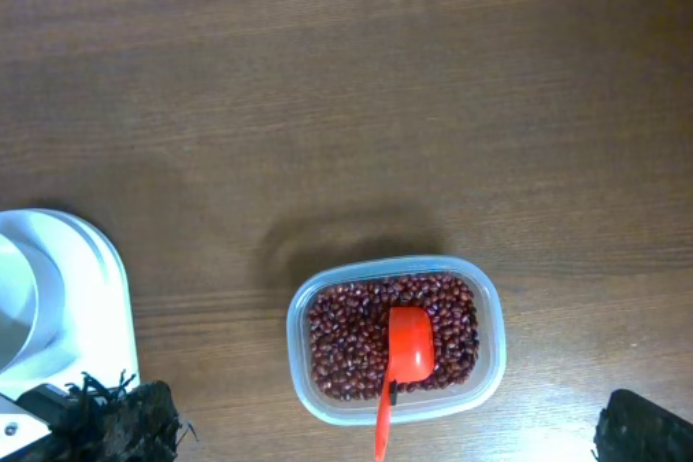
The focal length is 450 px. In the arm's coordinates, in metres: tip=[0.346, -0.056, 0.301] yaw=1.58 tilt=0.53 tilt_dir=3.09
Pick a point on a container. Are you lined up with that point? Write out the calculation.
Container: at (497, 342)
Where the gripper would land: (384, 323)
Error right in the picture ≈ 0.085 m
Error up in the picture ≈ -0.013 m
Picture right, in the arm's axes = (cos(yaw), sin(yaw)) = (cos(1.58), sin(1.58)) = (-0.009, 1.000)
Picture up, in the arm's axes = (-sin(yaw), cos(yaw)) = (-1.000, -0.009)
Move = error right * picture right + error up * picture up = 0.085 * (-0.009, 1.000) + (-0.013) * (-1.000, -0.009) = (0.012, 0.085) m
New position = tip + move = (0.346, -0.056) + (0.012, 0.085) = (0.358, 0.029) m
Length of the move = sqrt(0.012^2 + 0.085^2) = 0.086 m
Lined up (within 0.02 m)? 0.086 >= 0.02, so no
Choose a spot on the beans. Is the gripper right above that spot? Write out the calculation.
Beans: at (349, 336)
Where the gripper would land: (384, 323)
Error right in the picture ≈ -0.027 m
Error up in the picture ≈ -0.011 m
Picture right, in the arm's axes = (cos(yaw), sin(yaw)) = (cos(1.58), sin(1.58)) = (-0.009, 1.000)
Picture up, in the arm's axes = (-sin(yaw), cos(yaw)) = (-1.000, -0.009)
Move = error right * picture right + error up * picture up = -0.027 * (-0.009, 1.000) + (-0.011) * (-1.000, -0.009) = (0.011, -0.027) m
New position = tip + move = (0.346, -0.056) + (0.011, -0.027) = (0.357, -0.083) m
Length of the move = sqrt(0.011^2 + (-0.027)^2) = 0.029 m
Lined up (within 0.02 m)? 0.029 >= 0.02, so no
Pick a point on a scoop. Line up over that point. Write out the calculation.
Scoop: at (408, 342)
Where the gripper would land: (384, 323)
Error right in the picture ≈ 0.018 m
Error up in the picture ≈ -0.012 m
Picture right, in the arm's axes = (cos(yaw), sin(yaw)) = (cos(1.58), sin(1.58)) = (-0.009, 1.000)
Picture up, in the arm's axes = (-sin(yaw), cos(yaw)) = (-1.000, -0.009)
Move = error right * picture right + error up * picture up = 0.018 * (-0.009, 1.000) + (-0.012) * (-1.000, -0.009) = (0.012, 0.018) m
New position = tip + move = (0.346, -0.056) + (0.012, 0.018) = (0.358, -0.038) m
Length of the move = sqrt(0.012^2 + 0.018^2) = 0.022 m
Lined up to begin with (within 0.02 m)? 0.022 >= 0.02, so no
